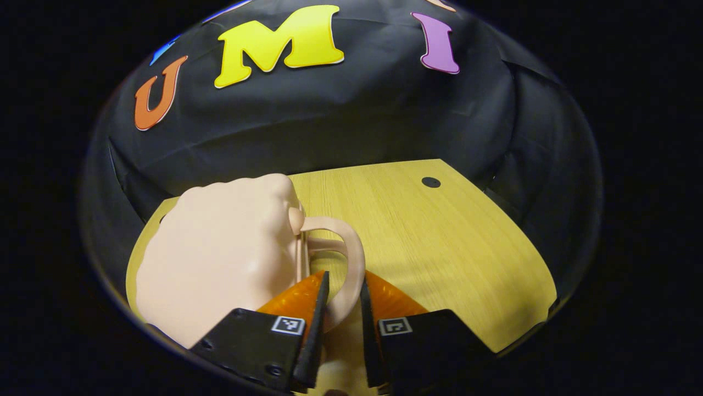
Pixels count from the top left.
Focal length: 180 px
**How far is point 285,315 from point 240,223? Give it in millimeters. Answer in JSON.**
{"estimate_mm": 91}

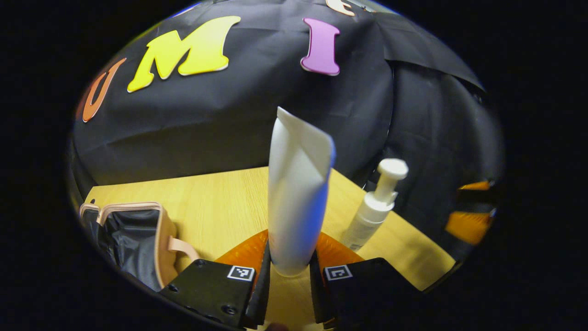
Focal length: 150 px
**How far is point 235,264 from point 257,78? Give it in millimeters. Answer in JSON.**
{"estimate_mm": 425}

